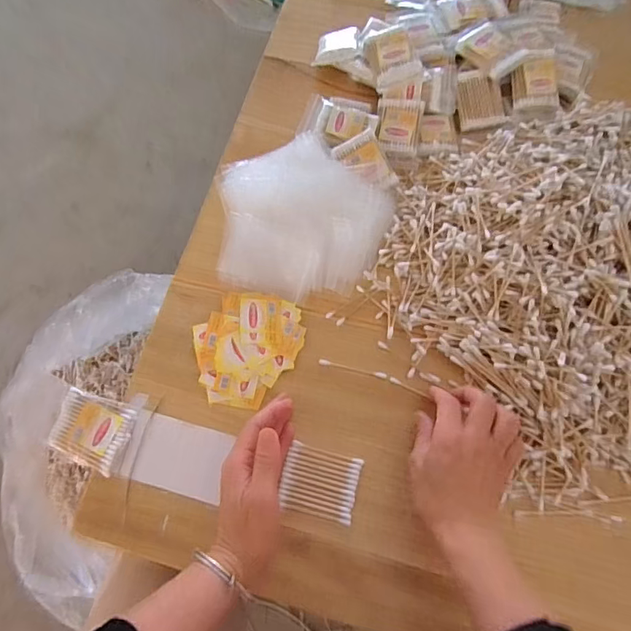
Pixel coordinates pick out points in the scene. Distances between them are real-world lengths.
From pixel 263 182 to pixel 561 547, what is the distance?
45.9cm

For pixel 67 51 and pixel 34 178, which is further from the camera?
pixel 67 51

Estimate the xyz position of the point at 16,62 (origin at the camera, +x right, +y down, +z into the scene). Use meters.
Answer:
(-0.981, -0.831, 1.432)

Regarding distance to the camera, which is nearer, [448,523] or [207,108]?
[448,523]

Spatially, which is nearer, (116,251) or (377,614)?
(377,614)

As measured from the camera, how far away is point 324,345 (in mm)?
495

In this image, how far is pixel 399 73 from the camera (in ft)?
1.949

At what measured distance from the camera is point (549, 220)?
49.4 cm

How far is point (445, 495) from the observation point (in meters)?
0.391

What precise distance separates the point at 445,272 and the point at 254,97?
340mm

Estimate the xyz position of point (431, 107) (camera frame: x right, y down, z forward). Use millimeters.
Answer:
(145, -264, 597)

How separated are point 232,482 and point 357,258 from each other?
0.870 ft

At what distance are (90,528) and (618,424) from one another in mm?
497

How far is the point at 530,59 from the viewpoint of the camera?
1.968ft

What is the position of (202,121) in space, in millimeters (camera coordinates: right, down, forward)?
(-328, -559, 1305)

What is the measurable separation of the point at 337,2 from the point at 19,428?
2.747 ft

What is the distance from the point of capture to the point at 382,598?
0.421 meters

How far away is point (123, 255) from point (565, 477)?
1.033 meters

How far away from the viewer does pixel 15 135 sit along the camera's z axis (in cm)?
135.9

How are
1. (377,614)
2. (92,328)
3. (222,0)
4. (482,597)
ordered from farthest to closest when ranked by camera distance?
(222,0), (92,328), (377,614), (482,597)

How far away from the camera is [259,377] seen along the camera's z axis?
472 mm

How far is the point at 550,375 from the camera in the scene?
472 mm

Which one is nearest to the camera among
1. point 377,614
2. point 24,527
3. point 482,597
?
point 482,597
